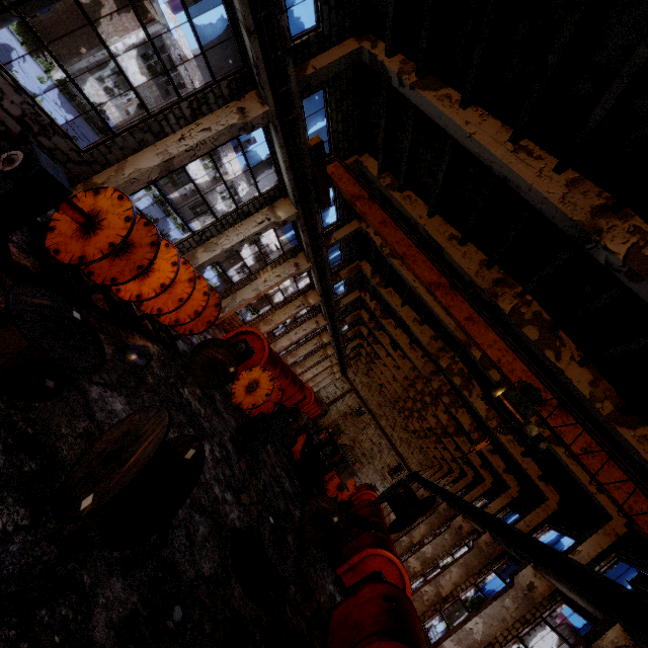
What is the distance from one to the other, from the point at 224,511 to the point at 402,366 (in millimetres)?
23510

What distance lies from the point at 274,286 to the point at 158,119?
31.8 ft

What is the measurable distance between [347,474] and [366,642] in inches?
308

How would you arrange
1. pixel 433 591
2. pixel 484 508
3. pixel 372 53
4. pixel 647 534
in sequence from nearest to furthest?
pixel 647 534 → pixel 372 53 → pixel 433 591 → pixel 484 508

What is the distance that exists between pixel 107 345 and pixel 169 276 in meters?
2.38

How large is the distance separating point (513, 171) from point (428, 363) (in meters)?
18.0

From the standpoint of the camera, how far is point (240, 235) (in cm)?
1356

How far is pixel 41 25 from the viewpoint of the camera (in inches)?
941

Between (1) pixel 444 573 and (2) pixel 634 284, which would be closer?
(2) pixel 634 284

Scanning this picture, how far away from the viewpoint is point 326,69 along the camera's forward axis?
10.0 m

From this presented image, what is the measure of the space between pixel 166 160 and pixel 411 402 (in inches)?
1321

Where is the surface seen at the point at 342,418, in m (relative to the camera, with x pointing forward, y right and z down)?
(45.44, 2.63, 13.28)

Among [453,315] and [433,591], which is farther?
[433,591]

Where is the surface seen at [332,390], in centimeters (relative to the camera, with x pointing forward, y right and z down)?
(4691, 125, 960)

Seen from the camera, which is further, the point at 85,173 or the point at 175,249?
the point at 85,173

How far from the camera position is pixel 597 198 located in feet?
24.1

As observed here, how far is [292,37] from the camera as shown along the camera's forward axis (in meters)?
9.40

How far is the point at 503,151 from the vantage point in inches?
318

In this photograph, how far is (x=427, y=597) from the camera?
1595 cm

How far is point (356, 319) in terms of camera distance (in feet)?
109

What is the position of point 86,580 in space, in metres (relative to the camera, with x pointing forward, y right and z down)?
(3.68, -2.70, 2.92)

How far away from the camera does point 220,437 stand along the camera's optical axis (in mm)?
9859

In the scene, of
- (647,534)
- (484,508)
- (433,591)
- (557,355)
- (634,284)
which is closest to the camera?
(634,284)
